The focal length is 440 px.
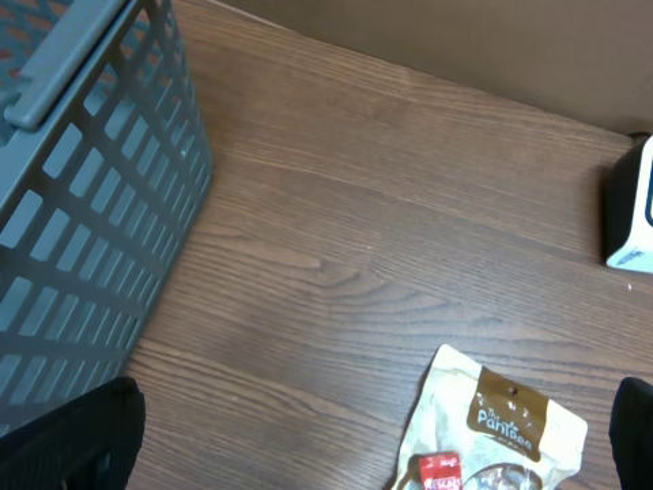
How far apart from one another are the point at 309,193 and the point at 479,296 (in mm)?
201

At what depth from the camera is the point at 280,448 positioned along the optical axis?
390 mm

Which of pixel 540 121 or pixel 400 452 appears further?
pixel 540 121

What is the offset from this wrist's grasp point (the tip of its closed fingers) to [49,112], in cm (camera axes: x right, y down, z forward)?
(-11.7, -8.6, 8.9)

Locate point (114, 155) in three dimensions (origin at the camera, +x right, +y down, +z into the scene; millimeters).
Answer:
(-119, -50, 262)

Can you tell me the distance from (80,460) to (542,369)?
0.415m

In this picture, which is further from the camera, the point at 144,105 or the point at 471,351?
the point at 471,351

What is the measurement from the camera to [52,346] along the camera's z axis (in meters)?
0.265

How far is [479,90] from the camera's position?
49.7cm

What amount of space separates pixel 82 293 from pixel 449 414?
11.55 inches

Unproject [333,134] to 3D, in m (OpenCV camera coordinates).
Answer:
(0.009, -0.121, 0.483)

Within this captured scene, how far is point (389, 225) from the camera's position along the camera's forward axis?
1.477ft

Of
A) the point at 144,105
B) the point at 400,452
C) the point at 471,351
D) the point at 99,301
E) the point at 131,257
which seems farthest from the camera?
the point at 471,351

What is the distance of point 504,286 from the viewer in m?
0.428

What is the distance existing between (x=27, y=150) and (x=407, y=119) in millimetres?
383

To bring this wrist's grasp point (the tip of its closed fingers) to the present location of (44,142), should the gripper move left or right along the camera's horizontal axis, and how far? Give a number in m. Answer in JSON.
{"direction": "left", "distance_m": 0.118}

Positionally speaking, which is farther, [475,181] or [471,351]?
[475,181]

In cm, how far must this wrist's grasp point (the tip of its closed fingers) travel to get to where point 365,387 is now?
32.4

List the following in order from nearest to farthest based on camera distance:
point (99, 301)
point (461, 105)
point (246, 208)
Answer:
point (99, 301), point (246, 208), point (461, 105)

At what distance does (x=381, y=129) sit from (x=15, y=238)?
36.0 cm

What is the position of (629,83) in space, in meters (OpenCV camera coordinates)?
(0.309, -0.165, 0.420)

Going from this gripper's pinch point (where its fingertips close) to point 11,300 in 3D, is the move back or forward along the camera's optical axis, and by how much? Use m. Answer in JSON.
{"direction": "forward", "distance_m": 0.125}

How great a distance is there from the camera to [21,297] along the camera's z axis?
0.226m

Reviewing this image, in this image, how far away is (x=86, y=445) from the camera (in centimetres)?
8.0

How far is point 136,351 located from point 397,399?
0.241m

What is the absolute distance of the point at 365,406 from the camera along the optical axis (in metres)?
0.398

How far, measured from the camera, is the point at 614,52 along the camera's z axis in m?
0.397
